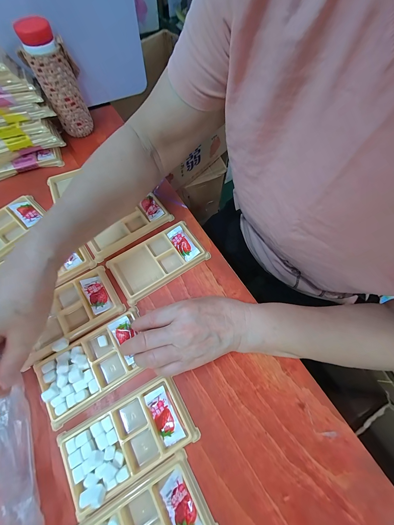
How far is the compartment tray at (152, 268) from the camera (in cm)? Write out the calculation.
Opposite edges: (118, 285), (197, 239)
True span ≈ 13.6 cm
Span in pixels = √((197 − 118)² + (285 − 239)²) = 91 px
Focal length ≈ 220 px
Depth = focal length × true span / span in pixels = 220 × 13.6 / 91 = 32.9 cm
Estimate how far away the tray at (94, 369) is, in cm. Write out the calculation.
Opposite edges: (35, 374), (137, 314)
True span ≈ 14.6 cm
Span in pixels = √((137 − 35)² + (374 − 314)²) = 118 px
Depth = focal length × true span / span in pixels = 220 × 14.6 / 118 = 27.2 cm
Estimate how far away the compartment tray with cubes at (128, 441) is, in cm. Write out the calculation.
Opposite edges: (67, 478), (186, 408)
True span ≈ 15.2 cm
Span in pixels = √((186 − 67)² + (478 − 408)²) = 138 px
Depth = focal length × true span / span in pixels = 220 × 15.2 / 138 = 24.2 cm
